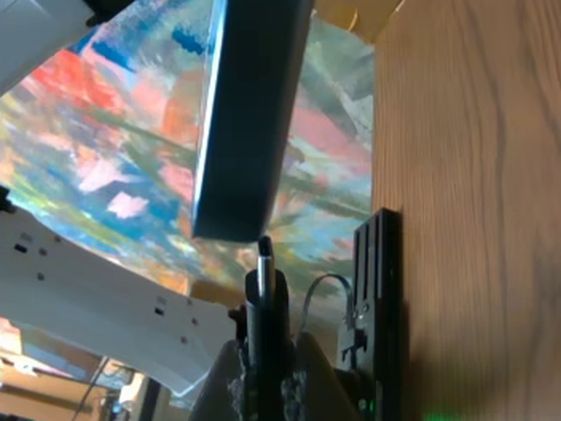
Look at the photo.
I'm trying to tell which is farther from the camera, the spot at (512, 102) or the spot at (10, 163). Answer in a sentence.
Of the spot at (512, 102) and the spot at (10, 163), the one farther from the camera is the spot at (10, 163).
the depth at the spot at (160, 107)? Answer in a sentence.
The distance between the lens and the spot at (160, 107) is 1026 mm.
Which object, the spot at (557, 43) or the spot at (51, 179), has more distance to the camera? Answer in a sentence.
Depth comparison of the spot at (557, 43) and the spot at (51, 179): the farther is the spot at (51, 179).
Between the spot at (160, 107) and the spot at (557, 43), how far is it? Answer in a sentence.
As the crow flies, the spot at (557, 43) to the spot at (160, 107) is 773 mm.
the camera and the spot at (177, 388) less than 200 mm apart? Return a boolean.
false
